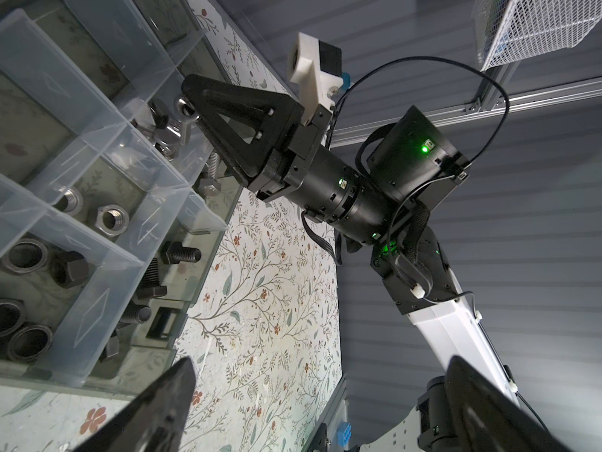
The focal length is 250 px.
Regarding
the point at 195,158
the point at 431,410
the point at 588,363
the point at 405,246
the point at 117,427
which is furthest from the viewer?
the point at 588,363

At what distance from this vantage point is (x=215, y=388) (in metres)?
0.323

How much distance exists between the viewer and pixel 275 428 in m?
0.435

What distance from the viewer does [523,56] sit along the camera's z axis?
12.75 inches

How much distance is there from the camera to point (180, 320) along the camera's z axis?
9.06 inches

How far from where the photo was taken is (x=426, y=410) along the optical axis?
0.348 m

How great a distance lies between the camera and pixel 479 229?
67.2 centimetres

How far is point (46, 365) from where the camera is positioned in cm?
17.2

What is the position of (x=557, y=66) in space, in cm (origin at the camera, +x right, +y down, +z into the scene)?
(57.8, -33.6, 52.5)

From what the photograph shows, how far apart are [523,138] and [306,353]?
0.762 m

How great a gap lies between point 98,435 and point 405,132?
23.7cm

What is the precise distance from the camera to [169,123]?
0.256 metres

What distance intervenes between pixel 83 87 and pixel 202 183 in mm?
139

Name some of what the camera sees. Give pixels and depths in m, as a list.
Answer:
- silver wing nut (185, 107): 0.210 m
- silver screw (211, 176): 0.314 m

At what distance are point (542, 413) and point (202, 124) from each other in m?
0.952

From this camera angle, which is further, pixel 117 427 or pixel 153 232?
pixel 153 232

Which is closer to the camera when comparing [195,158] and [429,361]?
[195,158]

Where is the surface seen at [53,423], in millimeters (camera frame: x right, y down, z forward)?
(-170, 128, 190)
